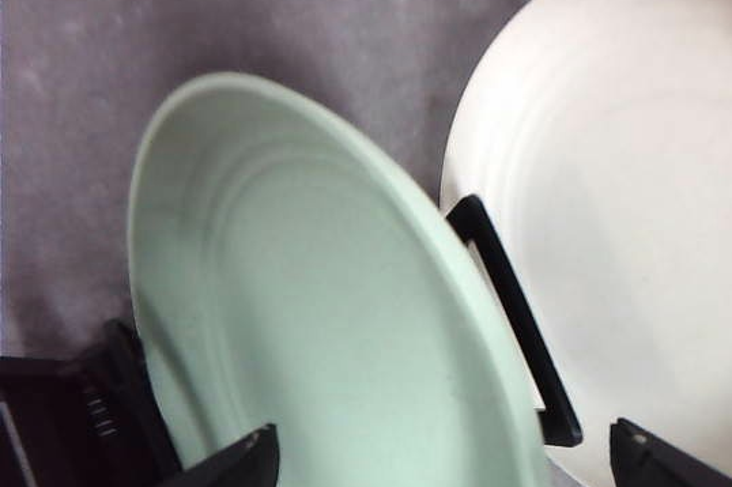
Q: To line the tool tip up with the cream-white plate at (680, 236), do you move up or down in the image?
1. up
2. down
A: 1. up
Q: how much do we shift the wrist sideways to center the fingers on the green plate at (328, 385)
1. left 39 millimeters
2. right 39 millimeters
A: 1. left 39 millimeters
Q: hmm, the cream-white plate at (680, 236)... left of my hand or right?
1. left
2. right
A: 2. right
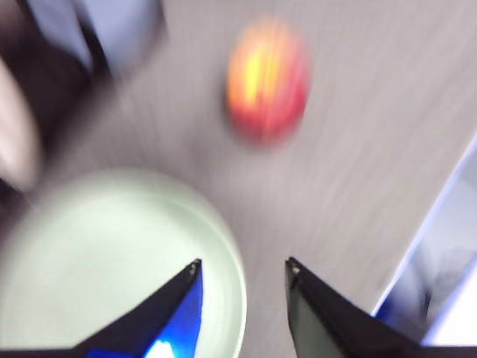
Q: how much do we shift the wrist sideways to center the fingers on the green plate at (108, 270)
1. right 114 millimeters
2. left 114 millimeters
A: 2. left 114 millimeters
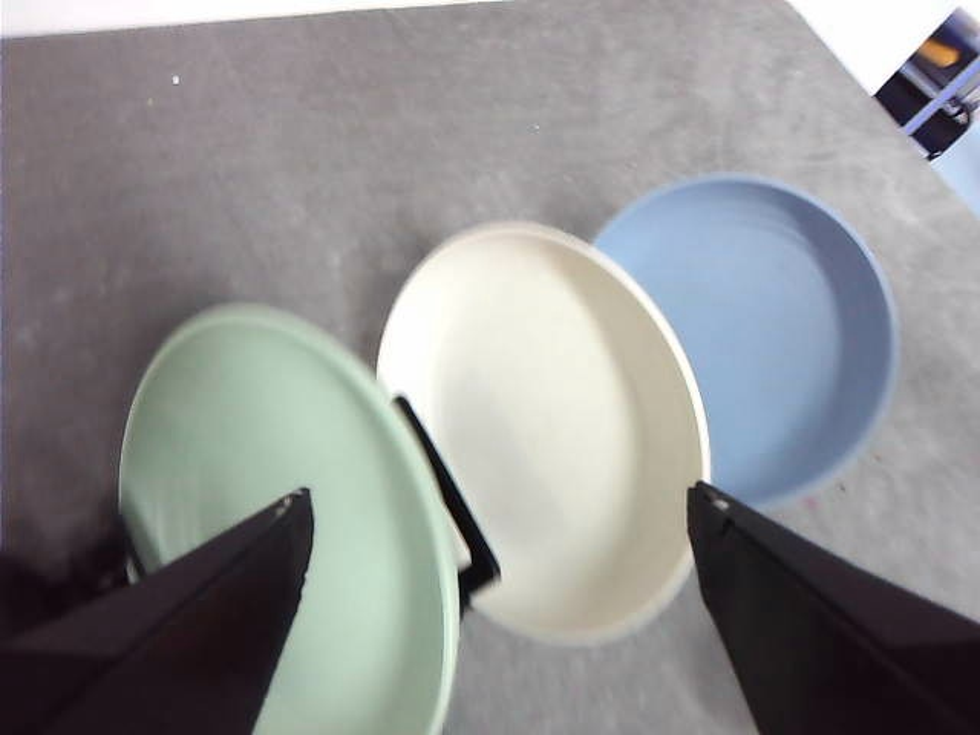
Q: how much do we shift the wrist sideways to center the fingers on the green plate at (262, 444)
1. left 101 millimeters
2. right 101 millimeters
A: 1. left 101 millimeters
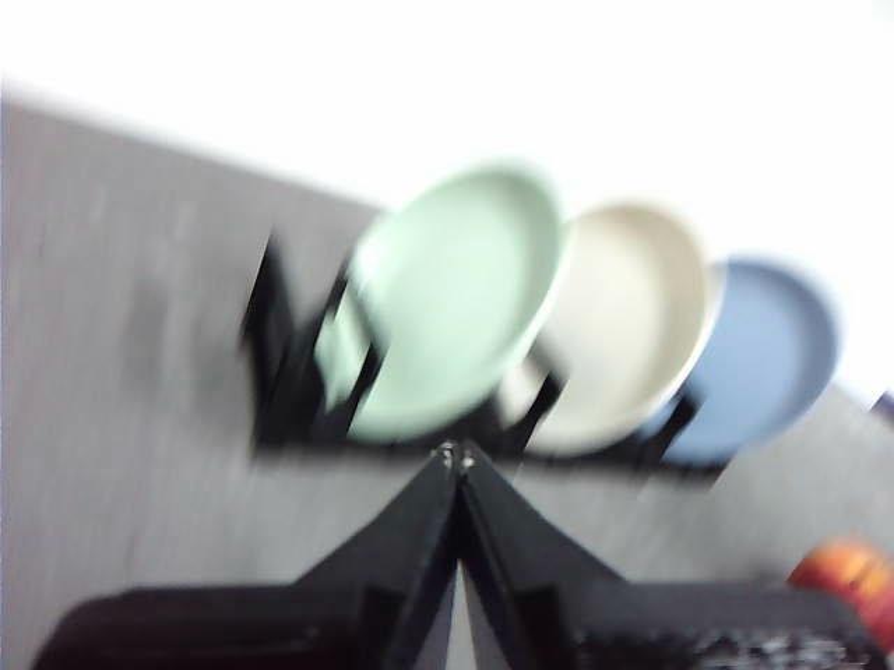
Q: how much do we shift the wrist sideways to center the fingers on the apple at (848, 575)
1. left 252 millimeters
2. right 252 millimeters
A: 2. right 252 millimeters
